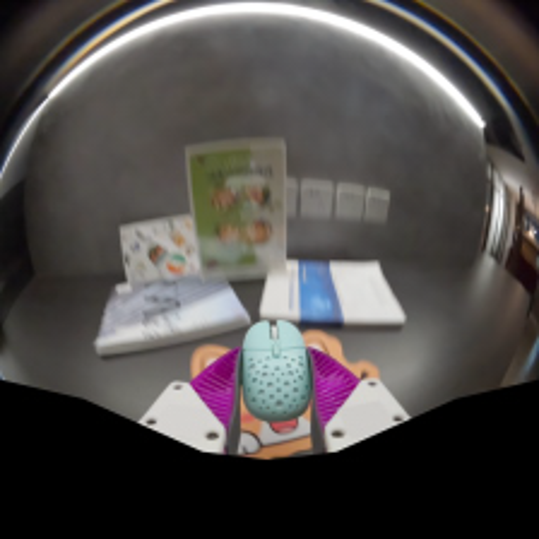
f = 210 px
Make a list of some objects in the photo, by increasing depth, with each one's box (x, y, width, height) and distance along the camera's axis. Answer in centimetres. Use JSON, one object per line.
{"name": "cartoon mouse pad", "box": [190, 330, 190, 130], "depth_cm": 18.2}
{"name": "white paperback book", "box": [94, 277, 156, 79], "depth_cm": 36.7}
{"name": "blue and white book", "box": [260, 260, 147, 65], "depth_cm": 43.9}
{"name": "white patterned card", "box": [120, 214, 80, 70], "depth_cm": 48.9}
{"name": "white wall socket", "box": [286, 178, 12, 39], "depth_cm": 51.0}
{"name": "white wall socket", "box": [301, 178, 33, 41], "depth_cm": 52.9}
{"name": "white wall socket", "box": [334, 183, 32, 38], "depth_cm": 54.9}
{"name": "white wall socket", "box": [366, 188, 24, 36], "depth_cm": 55.4}

